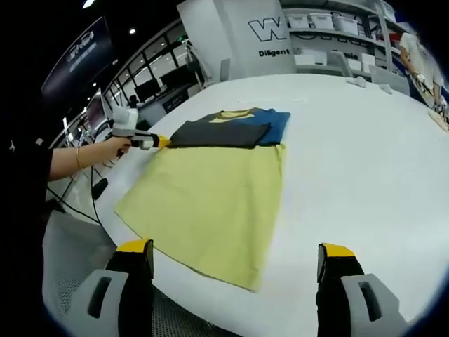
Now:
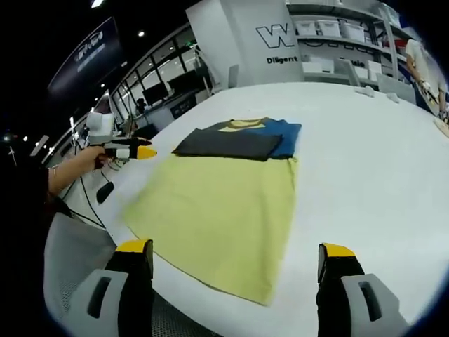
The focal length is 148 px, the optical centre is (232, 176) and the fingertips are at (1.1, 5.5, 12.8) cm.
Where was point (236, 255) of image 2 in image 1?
[223, 241]
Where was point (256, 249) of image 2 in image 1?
[243, 235]
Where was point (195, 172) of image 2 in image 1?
[186, 162]
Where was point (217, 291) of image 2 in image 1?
[205, 276]
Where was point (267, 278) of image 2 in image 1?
[254, 263]
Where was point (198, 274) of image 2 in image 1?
[187, 261]
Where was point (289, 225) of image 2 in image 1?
[276, 210]
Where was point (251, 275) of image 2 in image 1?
[238, 261]
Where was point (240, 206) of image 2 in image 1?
[228, 192]
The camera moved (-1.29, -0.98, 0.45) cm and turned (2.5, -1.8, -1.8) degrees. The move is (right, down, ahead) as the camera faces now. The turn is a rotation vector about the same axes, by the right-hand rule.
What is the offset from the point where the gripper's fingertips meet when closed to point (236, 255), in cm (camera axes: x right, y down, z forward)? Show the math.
Same point in image 1: (223, 241)
Lens distortion: small
With the camera's turn undone = (223, 241) rotated by (-2.5, 1.8, 1.8) degrees = (225, 248)
Parallax in x = 225 - 236 = -11 px
Pixels from centre = 225 - 232 = -7 px
Depth = (focal length * move right - pixels from centre * move ahead) / parallax = (148 * (-1.29) - (-7) * 0.45) / (-11) = (-190.92 - (-3.15)) / (-11) = -187.77 / (-11) = 17.1 cm
Right of the camera: about 0.4 cm
Down from the camera: about 10.3 cm
From the fingertips = (right, down, depth) - fingertips = (0.4, 10.3, 17.1) - (1.1, 5.5, 12.8) = (-0.7, 4.8, 4.3) cm
Would closing now pinch that exact spot? no
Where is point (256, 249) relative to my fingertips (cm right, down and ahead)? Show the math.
Same point in image 1: (243, 235)
Lens distortion: too large to triangulate
Depth: about 16.7 cm
Right of the camera: about 3.0 cm
Down from the camera: about 9.2 cm
From the fingertips = (right, down, depth) - fingertips = (3.0, 9.2, 16.7) - (1.1, 5.5, 12.8) = (1.9, 3.7, 3.9) cm
Would closing now pinch that exact spot? no
